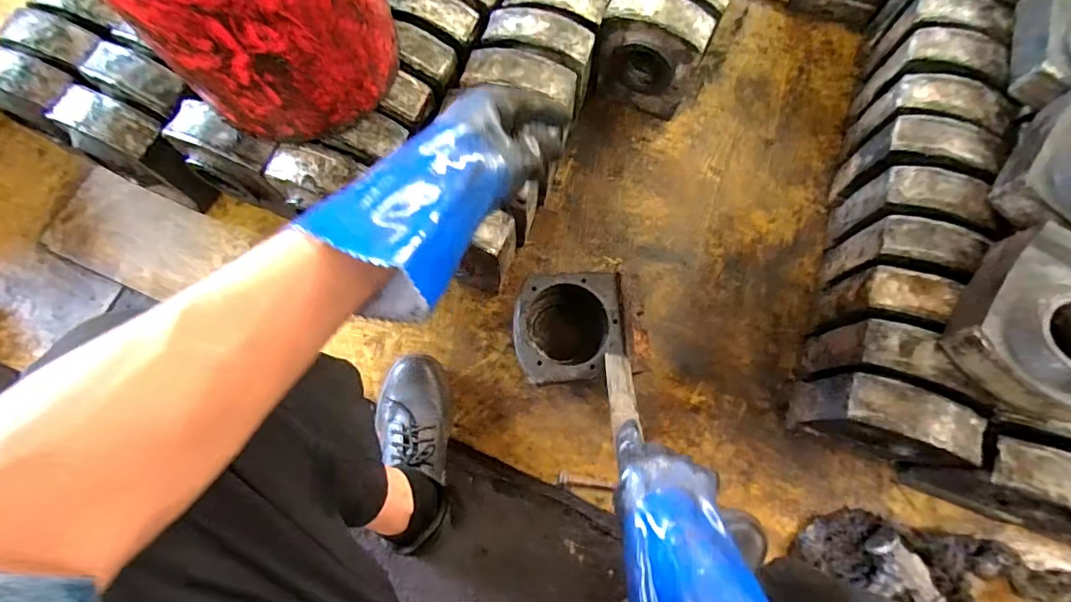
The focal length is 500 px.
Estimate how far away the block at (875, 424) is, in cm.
67.3
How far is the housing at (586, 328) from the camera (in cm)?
74.6
